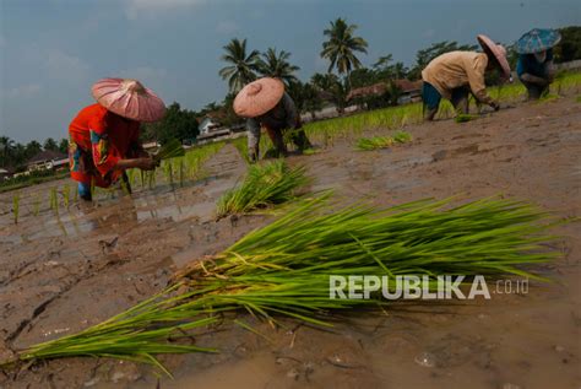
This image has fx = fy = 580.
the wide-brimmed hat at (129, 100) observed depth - 3.6 m
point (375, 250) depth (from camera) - 1.8 m
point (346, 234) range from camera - 1.8 m
